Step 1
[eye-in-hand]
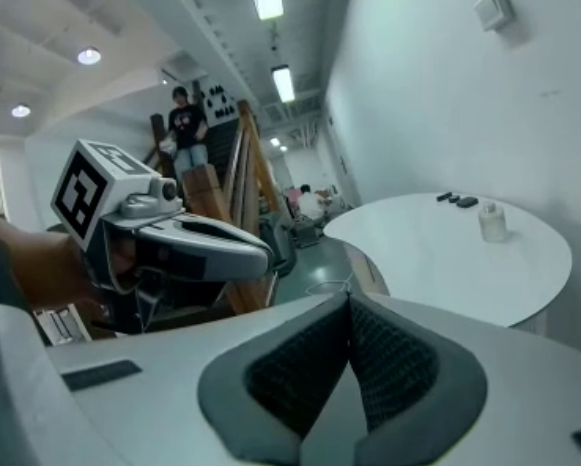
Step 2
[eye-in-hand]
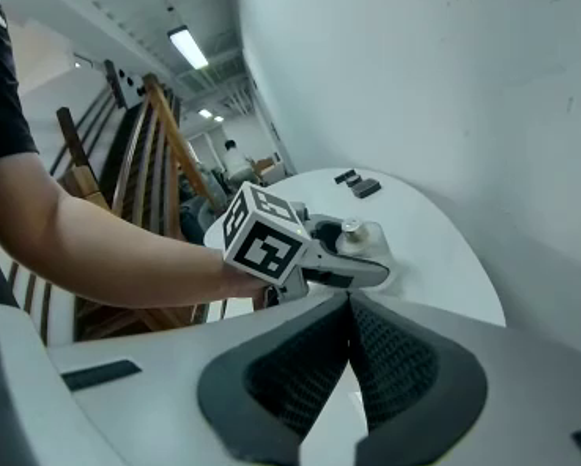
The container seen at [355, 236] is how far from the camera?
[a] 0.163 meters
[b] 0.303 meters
b
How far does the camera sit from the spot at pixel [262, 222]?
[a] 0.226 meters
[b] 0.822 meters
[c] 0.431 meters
a
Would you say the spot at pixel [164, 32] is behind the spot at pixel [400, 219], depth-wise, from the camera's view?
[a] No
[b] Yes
b
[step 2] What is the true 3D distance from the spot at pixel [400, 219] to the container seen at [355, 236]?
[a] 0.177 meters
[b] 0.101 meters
a
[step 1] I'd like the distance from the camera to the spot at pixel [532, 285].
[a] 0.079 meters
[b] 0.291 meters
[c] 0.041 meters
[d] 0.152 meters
b
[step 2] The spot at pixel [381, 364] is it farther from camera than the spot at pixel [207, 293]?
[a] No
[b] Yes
a
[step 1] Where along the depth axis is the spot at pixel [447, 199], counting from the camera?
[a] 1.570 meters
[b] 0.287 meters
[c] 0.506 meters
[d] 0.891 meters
d
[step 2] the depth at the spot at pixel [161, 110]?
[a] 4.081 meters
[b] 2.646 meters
b
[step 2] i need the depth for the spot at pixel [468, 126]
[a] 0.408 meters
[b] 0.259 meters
b
